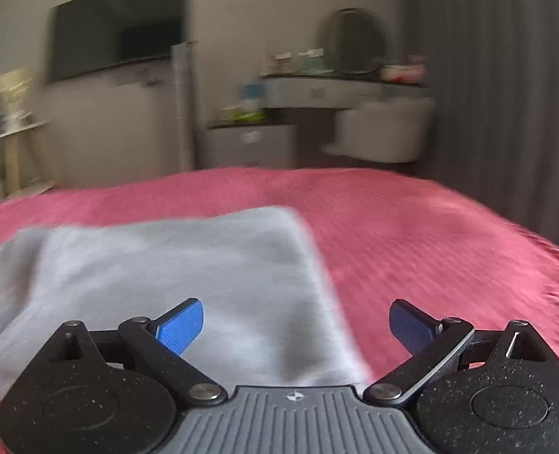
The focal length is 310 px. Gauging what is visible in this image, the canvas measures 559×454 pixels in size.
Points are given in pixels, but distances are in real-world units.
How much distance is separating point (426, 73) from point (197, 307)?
1.894 meters

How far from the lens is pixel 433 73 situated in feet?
4.701

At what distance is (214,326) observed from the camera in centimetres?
21.1

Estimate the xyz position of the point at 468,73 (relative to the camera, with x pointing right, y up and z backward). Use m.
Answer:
(0.901, 0.749, -1.134)

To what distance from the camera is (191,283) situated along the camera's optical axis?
25.7cm

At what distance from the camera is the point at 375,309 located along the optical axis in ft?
0.824

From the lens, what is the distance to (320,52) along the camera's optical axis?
1.675 metres

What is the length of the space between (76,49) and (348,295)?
2310mm

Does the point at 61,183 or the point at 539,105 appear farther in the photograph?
the point at 61,183

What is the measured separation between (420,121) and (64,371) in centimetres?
161.9

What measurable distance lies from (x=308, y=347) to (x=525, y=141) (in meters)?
1.200

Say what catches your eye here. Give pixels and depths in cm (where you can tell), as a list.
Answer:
- white stool (385, 128): 135.2 cm
- pants (167, 272): 26.9 cm
- round mirror (352, 41)
- wall-mounted TV (114, 26): 149.2 cm
- bedspread (435, 248): 32.7 cm

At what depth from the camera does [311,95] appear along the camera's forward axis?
150.6 cm

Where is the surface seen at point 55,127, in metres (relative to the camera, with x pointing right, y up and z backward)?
(-1.684, 0.744, -1.751)

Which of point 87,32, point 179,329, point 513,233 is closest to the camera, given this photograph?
point 179,329

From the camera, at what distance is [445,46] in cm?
127.0

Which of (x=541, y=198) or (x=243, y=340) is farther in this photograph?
(x=541, y=198)

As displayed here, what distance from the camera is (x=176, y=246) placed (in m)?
0.316
